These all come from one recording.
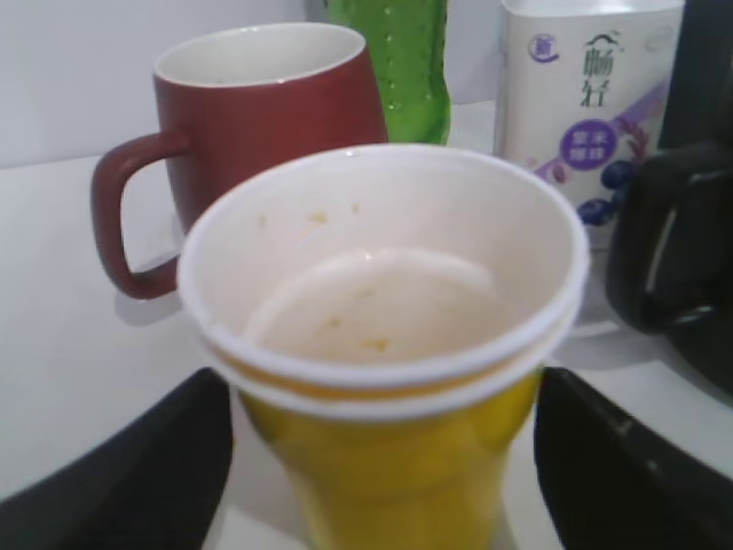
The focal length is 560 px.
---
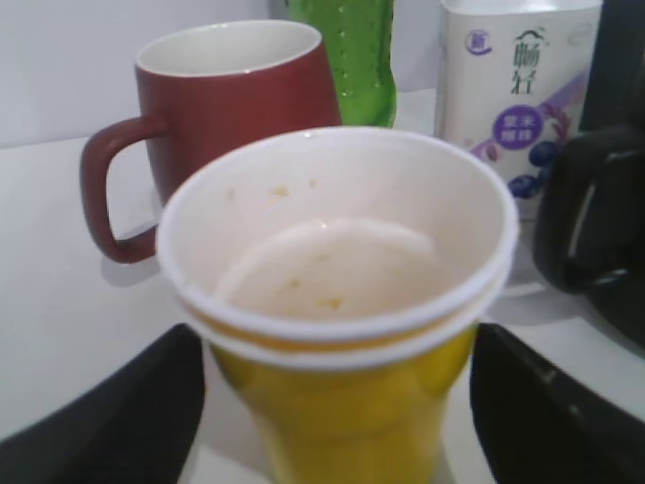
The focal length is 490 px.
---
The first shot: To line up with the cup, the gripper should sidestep left.
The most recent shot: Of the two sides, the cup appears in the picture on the left.
